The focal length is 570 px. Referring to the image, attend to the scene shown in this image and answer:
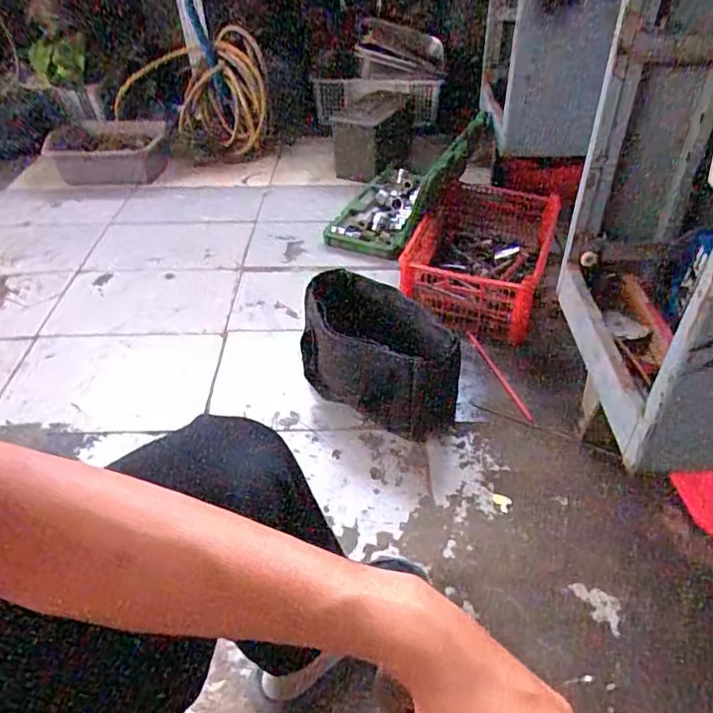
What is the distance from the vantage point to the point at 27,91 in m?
1.72

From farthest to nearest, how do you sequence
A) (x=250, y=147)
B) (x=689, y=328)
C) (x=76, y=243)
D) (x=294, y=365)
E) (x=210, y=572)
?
(x=250, y=147)
(x=76, y=243)
(x=294, y=365)
(x=689, y=328)
(x=210, y=572)

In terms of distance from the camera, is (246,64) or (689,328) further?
(246,64)

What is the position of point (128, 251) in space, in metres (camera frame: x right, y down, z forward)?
(-0.552, -0.257, 1.402)

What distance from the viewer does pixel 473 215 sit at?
1450 millimetres

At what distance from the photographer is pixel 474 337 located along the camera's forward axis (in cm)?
116.7

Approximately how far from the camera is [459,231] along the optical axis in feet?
4.82

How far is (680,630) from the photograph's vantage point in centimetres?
74.7

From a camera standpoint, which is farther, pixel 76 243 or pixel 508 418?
pixel 76 243

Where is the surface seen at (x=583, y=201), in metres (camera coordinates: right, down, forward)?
(0.377, -0.257, 0.924)

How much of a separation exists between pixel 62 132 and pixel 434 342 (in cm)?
139.9

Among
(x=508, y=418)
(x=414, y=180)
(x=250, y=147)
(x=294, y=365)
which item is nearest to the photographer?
(x=508, y=418)

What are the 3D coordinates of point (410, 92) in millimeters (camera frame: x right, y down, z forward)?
(156, -758, 1623)

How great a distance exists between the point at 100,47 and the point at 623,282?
5.327 feet

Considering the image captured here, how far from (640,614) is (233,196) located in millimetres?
1408

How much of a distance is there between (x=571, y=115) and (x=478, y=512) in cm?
81.7

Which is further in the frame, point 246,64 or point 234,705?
point 246,64

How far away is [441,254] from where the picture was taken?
1475 millimetres

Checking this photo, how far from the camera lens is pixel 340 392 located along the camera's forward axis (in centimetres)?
103.5

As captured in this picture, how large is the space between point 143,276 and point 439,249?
28.72 inches

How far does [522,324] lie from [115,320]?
865 millimetres

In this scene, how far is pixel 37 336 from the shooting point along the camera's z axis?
121.4cm

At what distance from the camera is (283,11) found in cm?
148.9
